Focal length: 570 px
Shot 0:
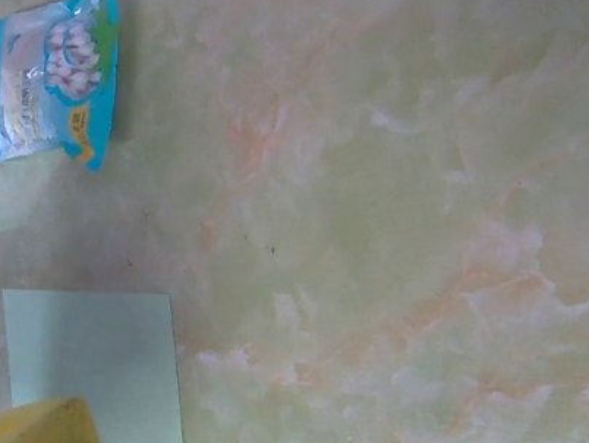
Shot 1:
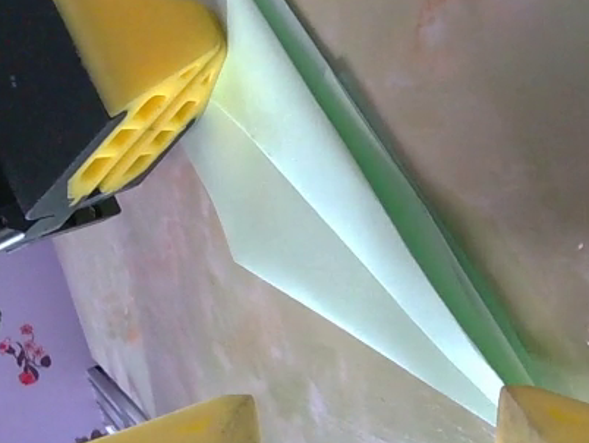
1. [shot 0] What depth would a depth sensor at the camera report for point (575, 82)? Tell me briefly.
The camera is separated from point (575, 82) by 151 millimeters.
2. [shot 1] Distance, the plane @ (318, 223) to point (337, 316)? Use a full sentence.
The segment joining the plane @ (318, 223) and point (337, 316) has a length of 28 millimeters.
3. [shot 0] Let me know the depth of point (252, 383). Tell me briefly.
The depth at point (252, 383) is 254 millimeters.
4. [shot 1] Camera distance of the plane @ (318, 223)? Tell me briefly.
The plane @ (318, 223) is at a depth of 156 millimeters.
